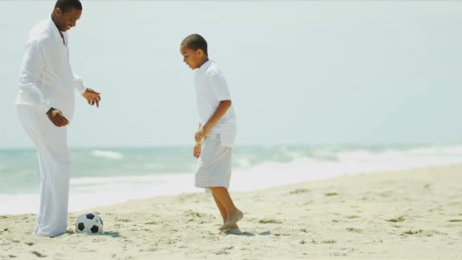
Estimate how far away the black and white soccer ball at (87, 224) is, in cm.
1010.2
